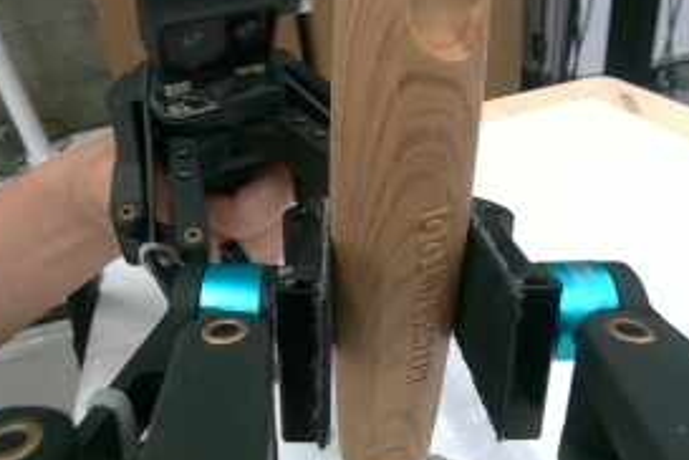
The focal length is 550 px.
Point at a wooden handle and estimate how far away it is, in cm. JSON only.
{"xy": [407, 147], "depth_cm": 7.9}
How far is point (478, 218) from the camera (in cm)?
9.3
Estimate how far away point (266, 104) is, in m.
0.208
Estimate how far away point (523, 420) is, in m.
0.078
